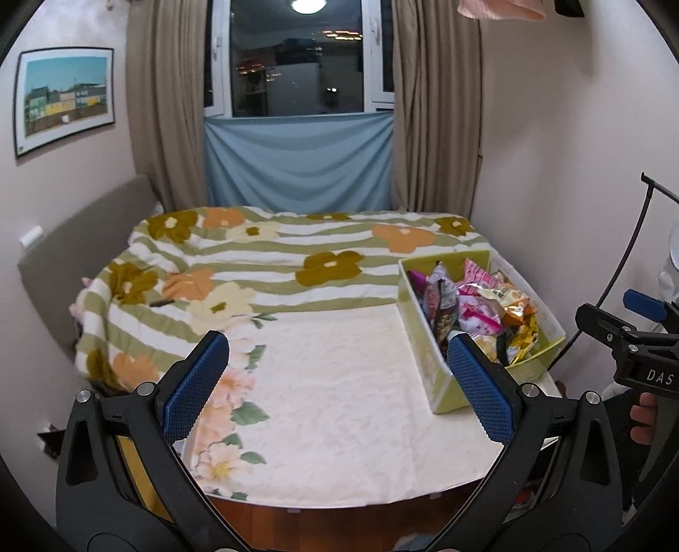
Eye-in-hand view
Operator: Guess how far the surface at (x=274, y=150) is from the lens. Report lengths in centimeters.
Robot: About 153.9 centimeters
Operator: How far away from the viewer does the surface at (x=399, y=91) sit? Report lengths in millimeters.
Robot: About 1198 millimeters
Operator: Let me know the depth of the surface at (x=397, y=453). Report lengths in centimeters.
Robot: About 31.0 centimeters
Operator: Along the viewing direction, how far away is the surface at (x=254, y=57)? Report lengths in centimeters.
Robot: About 123.1 centimeters
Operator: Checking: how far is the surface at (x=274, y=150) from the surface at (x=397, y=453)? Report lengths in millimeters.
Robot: About 1662 millimeters
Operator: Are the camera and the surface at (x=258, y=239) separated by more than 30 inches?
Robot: Yes
